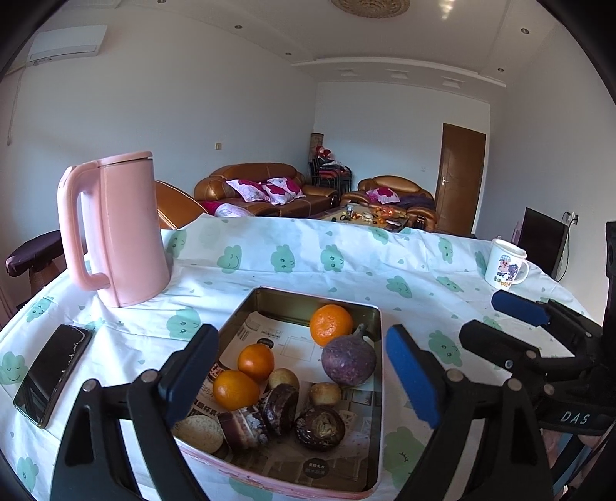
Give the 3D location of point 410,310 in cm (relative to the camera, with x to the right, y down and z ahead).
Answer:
(16.6, 7.0, 32.6)

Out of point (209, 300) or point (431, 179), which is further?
point (431, 179)

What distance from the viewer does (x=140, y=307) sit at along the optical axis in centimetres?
27.9

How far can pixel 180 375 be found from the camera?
0.070 m

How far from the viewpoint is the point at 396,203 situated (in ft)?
10.935

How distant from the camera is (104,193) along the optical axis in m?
0.212

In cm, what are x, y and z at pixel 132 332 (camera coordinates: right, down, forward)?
(-20.9, 8.5, 22.8)

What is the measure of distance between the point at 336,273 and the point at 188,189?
8.425ft

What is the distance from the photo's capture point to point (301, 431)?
0.141m

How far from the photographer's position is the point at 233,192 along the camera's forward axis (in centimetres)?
244.1

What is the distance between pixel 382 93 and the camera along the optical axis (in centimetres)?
348.0

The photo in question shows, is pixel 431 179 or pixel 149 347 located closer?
pixel 149 347

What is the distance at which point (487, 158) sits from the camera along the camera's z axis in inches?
117.97

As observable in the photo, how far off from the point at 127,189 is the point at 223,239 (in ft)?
0.689

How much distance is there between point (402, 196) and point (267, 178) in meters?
2.155

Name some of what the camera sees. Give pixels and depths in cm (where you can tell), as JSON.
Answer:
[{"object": "dark phone", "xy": [51, 376]}, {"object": "white cartoon mug", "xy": [504, 264]}, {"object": "tall pink kettle", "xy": [115, 231], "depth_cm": 24.1}, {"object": "purple fig-like fruit", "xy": [348, 360], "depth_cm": 18.4}, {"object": "pink tin", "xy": [379, 346]}]

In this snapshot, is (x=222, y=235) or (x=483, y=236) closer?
(x=222, y=235)

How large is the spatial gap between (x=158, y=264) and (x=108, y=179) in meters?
0.157
